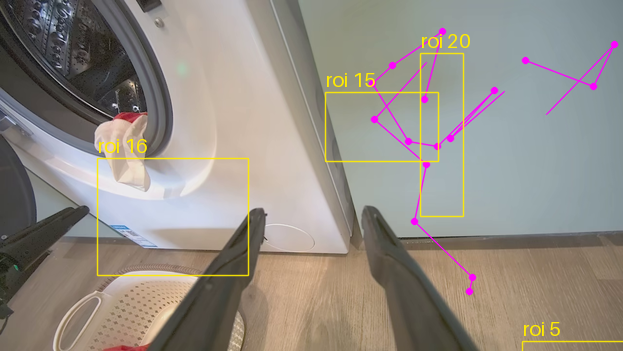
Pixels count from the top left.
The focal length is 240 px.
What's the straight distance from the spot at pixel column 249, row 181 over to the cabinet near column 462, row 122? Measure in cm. 26.9 cm
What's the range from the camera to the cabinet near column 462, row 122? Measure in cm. 22.6 cm
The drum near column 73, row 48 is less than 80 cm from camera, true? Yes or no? Yes
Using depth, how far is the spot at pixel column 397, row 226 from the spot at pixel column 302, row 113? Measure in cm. 23.9 cm
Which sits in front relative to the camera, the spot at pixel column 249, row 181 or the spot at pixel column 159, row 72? The spot at pixel column 159, row 72
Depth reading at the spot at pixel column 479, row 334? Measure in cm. 34.8 cm
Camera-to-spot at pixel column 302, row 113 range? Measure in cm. 25.1 cm
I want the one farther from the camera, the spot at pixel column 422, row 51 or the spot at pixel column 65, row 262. The spot at pixel column 65, row 262
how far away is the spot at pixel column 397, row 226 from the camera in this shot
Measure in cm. 37.3 cm
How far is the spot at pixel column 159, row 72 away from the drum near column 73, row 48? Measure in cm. 38.9 cm
